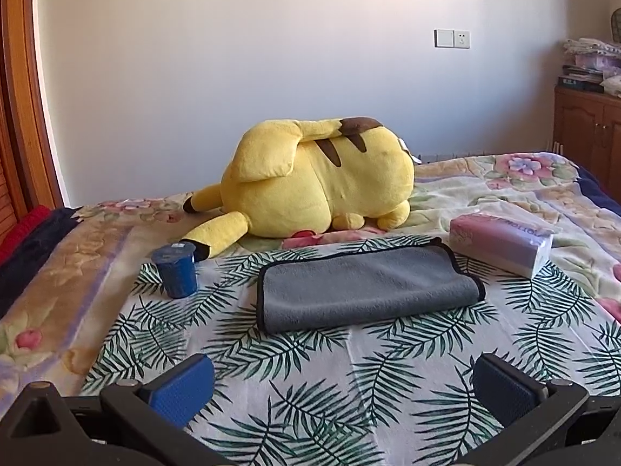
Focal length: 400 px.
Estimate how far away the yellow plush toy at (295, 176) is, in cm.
74.7
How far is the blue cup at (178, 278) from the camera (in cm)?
55.0
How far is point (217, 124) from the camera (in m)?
1.56
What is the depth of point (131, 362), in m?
0.41
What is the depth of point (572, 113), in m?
1.57
